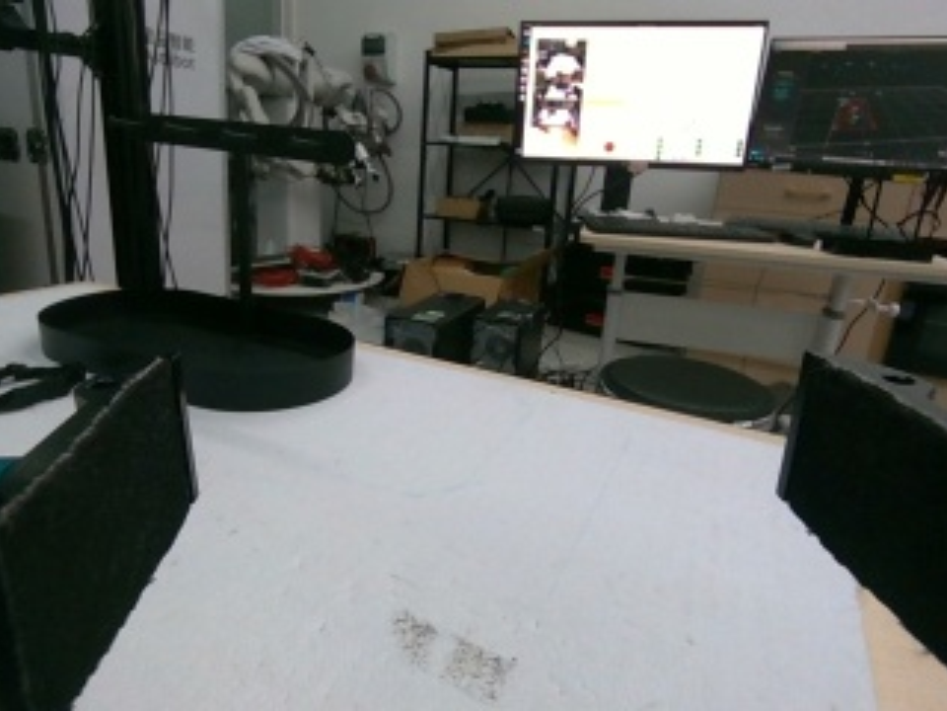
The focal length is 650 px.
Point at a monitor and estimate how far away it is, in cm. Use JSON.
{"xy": [880, 108], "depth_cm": 153.1}
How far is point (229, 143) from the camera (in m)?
0.522
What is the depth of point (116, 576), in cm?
7.3
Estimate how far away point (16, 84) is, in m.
1.859
